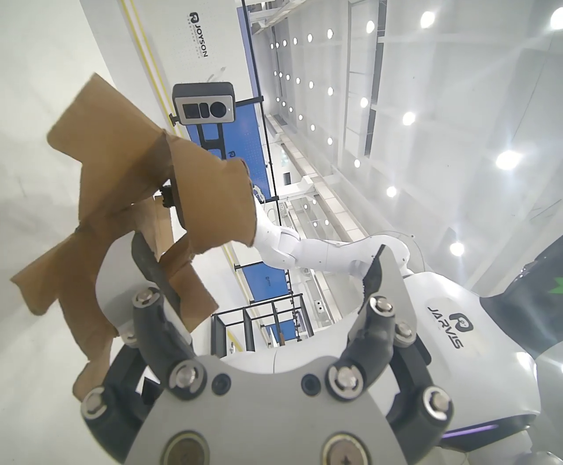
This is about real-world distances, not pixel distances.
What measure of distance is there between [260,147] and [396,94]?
10.538ft

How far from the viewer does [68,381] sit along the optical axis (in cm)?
20.4

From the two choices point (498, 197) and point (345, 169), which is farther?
point (345, 169)

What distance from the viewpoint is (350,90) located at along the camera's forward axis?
16.361 feet

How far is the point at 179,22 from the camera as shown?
6.491 ft

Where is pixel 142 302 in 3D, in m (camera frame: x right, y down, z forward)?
(-0.046, 0.024, 0.075)

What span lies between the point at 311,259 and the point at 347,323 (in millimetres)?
184

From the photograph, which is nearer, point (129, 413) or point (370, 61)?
point (129, 413)

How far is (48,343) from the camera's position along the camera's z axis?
0.19m

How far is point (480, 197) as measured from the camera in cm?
322.1

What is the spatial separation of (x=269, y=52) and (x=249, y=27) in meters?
5.40

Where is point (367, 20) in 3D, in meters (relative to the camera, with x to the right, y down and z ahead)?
(1.985, -4.368, 3.907)

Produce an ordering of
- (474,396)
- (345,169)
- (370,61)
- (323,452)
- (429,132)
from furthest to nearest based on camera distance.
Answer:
(345,169)
(370,61)
(429,132)
(474,396)
(323,452)

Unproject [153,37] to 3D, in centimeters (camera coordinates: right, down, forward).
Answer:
(-120.5, -207.5, 203.0)

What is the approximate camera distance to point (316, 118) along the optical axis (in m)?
6.54

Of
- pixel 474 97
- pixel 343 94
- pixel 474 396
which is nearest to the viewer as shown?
pixel 474 396

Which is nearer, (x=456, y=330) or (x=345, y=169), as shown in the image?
(x=456, y=330)

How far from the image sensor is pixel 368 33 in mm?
3999

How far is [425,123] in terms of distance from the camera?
3641 millimetres

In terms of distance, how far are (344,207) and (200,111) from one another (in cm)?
651.3

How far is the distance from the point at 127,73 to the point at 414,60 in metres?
4.49

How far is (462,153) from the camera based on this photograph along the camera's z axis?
3268 mm

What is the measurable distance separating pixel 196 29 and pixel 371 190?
4.83 m
